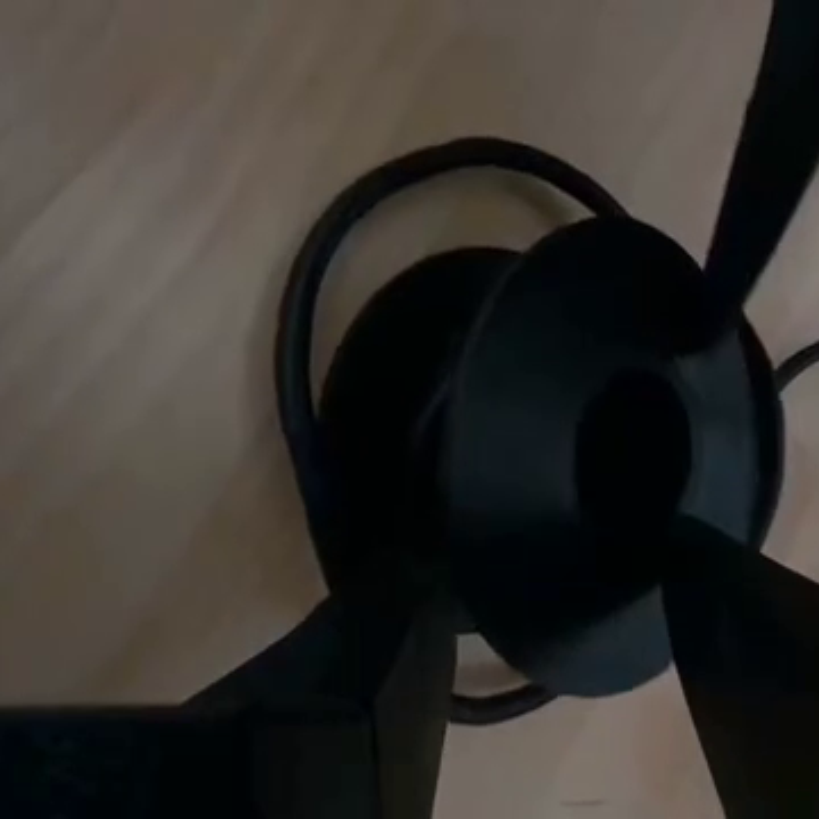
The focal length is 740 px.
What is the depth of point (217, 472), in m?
0.10
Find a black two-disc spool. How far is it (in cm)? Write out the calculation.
Pixel: (540, 428)
Opposite edges: (335, 587), (690, 257)
Apparent size = sqrt((690 - 335)**2 + (587 - 257)**2) = 485 px
Physical size ~ 7.3 cm
Depth = focal length * physical size / apparent size = 740 * 7.3 / 485 = 11.1 cm
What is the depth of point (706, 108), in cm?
15.9
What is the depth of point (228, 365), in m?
0.10
